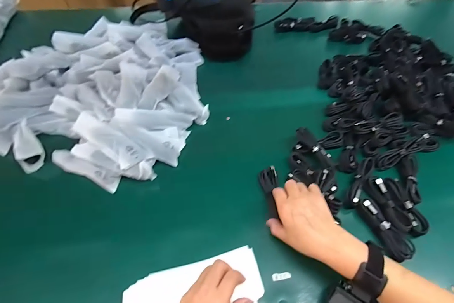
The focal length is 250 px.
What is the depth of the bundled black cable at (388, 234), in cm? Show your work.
Edges: (364, 198), (407, 259)
Actual size ≈ 12.8 cm
Size in pixels = √((407 − 364)² + (259 − 198)²) = 75 px
Distance from the camera = focal length × actual size ÷ size in pixels = 250 × 12.8 ÷ 75 = 42.7 cm
